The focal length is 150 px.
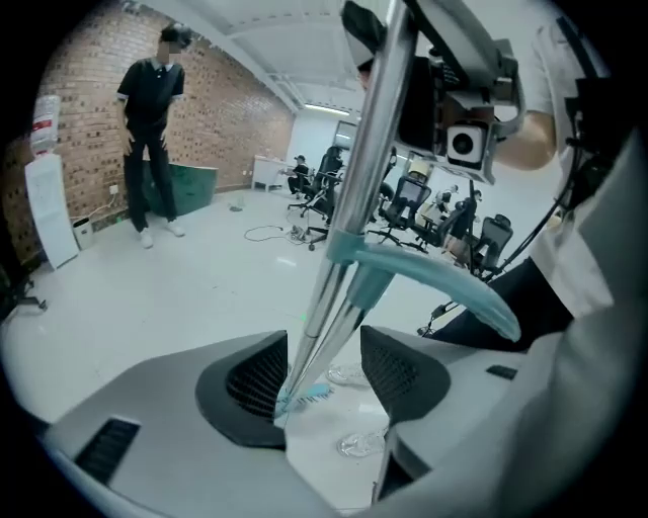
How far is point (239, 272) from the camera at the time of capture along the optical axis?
893 millimetres

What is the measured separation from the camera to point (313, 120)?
334.1 cm

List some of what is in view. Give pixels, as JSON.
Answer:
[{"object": "curved teal handle", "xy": [457, 287]}, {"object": "teal comb", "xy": [307, 398]}]

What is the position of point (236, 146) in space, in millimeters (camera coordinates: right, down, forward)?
(-1549, -1971, 2081)

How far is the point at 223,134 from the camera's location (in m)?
1.683

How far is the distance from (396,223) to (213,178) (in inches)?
96.09

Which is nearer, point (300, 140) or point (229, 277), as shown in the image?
point (229, 277)

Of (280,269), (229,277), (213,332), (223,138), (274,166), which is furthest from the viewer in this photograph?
(274,166)

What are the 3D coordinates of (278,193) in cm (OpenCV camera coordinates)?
(-99.4, -140.1, 306.4)

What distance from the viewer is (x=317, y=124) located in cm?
339.4

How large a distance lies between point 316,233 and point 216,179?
147.6cm

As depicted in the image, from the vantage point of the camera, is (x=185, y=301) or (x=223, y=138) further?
(x=223, y=138)

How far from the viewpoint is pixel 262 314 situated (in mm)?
707

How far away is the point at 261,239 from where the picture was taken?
4.296 feet

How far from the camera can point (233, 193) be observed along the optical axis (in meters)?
2.292

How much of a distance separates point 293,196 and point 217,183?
59.95 inches

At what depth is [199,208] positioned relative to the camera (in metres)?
1.466

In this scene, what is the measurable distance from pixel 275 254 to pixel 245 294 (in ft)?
1.563
